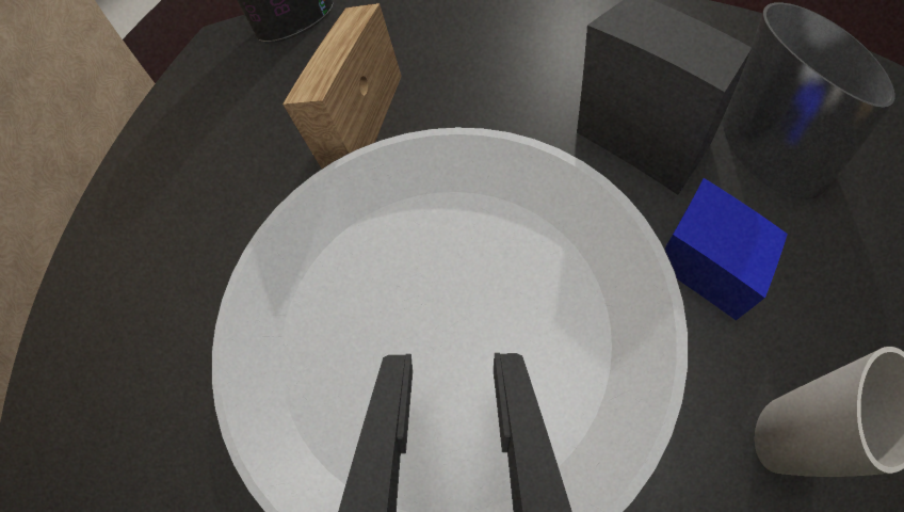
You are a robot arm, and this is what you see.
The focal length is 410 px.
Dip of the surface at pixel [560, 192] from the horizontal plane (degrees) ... 41
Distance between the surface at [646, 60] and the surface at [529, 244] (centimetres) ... 8.7
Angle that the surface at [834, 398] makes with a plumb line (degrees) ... 1
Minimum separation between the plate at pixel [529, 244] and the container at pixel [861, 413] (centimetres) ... 4.2
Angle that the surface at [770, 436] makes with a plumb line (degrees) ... 4
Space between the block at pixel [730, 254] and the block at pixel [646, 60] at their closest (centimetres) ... 0.9
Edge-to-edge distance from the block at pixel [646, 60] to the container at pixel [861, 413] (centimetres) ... 9.8
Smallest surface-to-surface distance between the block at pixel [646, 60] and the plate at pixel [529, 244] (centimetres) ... 3.2
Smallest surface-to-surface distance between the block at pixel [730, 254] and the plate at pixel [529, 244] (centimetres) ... 0.5
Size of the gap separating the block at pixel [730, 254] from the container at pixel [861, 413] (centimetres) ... 3.6
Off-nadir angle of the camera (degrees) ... 29
